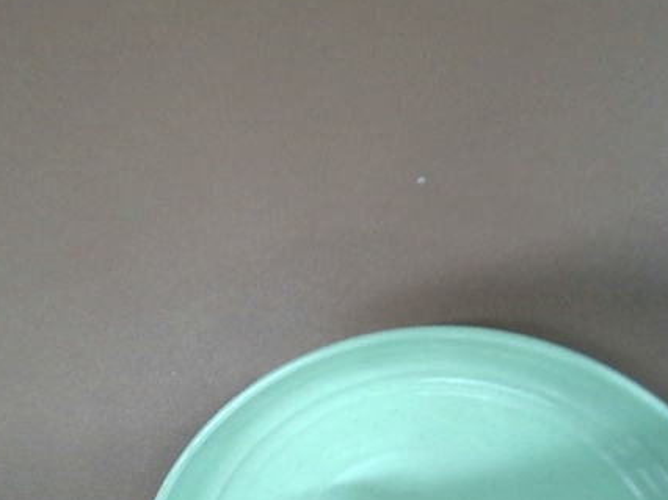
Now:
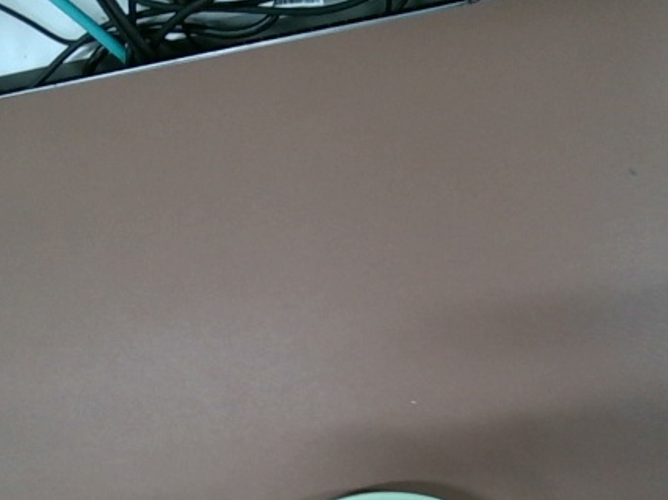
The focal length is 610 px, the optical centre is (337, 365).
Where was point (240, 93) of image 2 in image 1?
out of view
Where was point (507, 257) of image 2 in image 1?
out of view
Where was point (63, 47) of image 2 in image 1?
out of view
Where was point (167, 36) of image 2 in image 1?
out of view
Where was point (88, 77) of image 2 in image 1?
out of view
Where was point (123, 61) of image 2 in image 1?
out of view
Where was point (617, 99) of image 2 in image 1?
out of view
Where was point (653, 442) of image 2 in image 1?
out of view
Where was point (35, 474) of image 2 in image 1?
out of view
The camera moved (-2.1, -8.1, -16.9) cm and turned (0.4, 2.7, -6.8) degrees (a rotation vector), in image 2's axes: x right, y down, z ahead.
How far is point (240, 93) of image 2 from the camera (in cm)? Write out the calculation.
Same point in image 1: out of view, so can't triangulate
Depth ≈ 38.4 cm
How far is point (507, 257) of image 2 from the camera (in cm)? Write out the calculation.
Same point in image 1: out of view, so can't triangulate
Depth ≈ 36.7 cm
